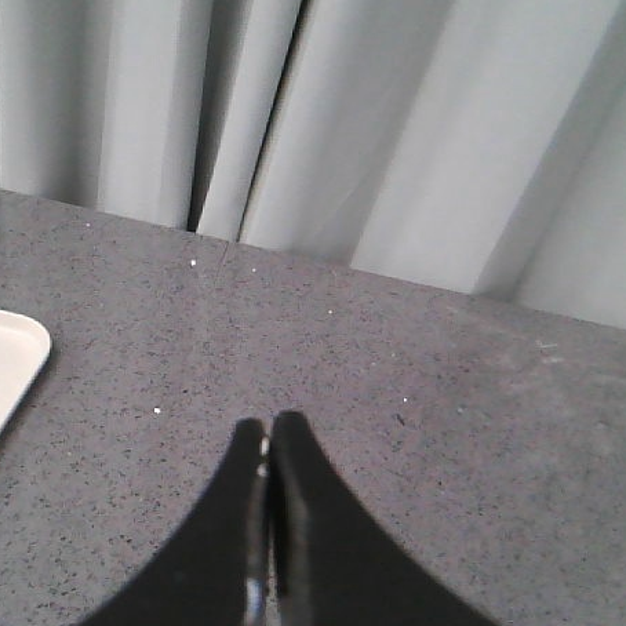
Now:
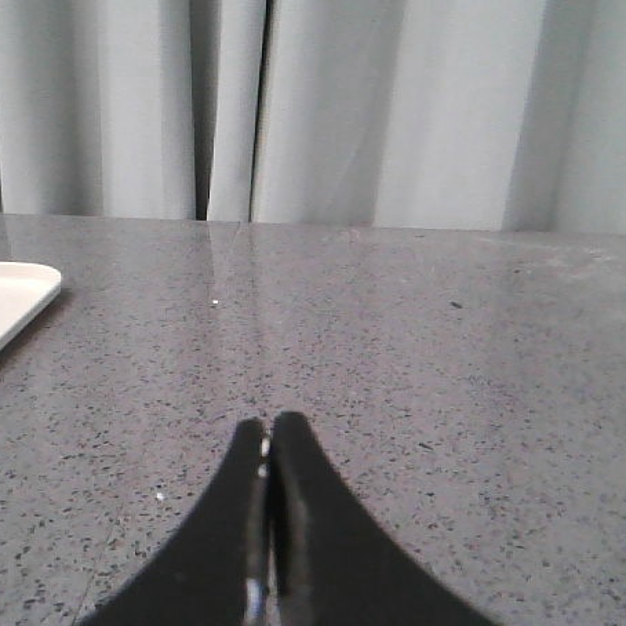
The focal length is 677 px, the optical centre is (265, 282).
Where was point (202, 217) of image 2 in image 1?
[193, 221]
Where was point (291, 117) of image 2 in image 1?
[294, 162]
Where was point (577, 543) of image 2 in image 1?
out of view
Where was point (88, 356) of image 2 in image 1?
[67, 458]
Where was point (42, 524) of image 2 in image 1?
out of view
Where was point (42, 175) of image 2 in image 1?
[41, 162]
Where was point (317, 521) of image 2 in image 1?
on the gripper
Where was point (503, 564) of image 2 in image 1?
out of view
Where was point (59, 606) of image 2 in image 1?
out of view
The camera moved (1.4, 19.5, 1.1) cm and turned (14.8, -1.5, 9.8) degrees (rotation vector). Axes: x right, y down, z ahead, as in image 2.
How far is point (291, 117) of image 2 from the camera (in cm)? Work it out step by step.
Match in image 1: (294, 162)
Lens distortion: small
Without the rotation = (294, 162) rotated by (-14.8, 1.5, -9.8) degrees = (306, 333)
Shift in y = 333 - 117 = 216 px
Pixels from centre = 333 - 282 = 51 px
Depth = (focal length * move down - pixels from centre * move ahead) / shift = (677 * 19.5 - 51 * 1.1) / 216 = (13201.5 - 56.1) / 216 = 13145.4 / 216 = 60.9 cm
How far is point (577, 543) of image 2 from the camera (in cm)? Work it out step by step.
Match in image 1: out of view, so can't triangulate
Depth by eye ~ 24.9 cm
